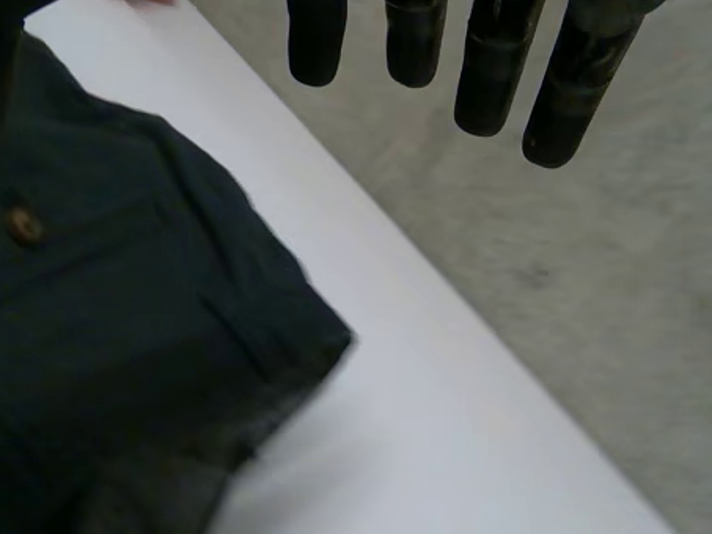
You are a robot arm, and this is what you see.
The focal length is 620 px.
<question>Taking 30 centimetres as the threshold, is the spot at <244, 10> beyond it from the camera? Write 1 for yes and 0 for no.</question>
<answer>1</answer>
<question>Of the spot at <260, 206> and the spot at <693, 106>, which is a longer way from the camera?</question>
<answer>spot at <693, 106></answer>
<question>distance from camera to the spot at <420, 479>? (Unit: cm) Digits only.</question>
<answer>36.4</answer>
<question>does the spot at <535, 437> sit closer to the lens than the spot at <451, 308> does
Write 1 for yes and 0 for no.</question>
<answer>1</answer>
